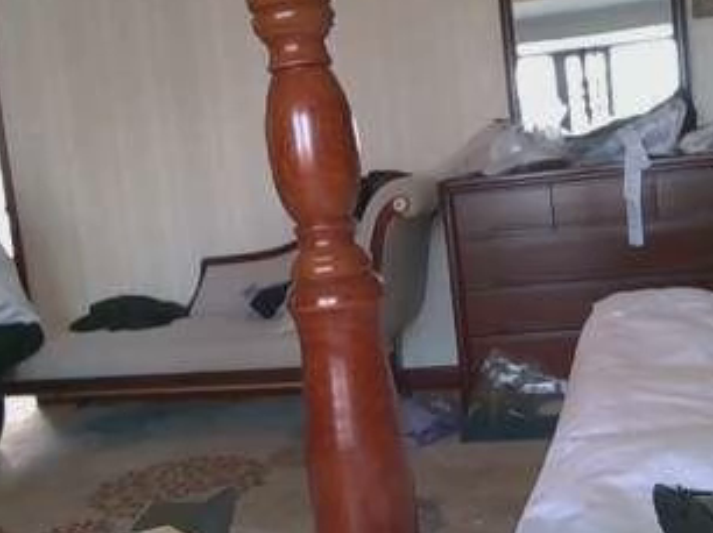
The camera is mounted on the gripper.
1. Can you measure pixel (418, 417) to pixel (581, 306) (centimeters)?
Straight line: 71.5 centimeters.
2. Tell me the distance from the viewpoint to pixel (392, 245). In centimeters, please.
321.9 centimeters, roughly.
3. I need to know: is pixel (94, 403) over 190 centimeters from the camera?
Yes
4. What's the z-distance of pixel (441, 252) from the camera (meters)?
Maybe 3.883 meters.
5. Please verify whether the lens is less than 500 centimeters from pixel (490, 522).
Yes
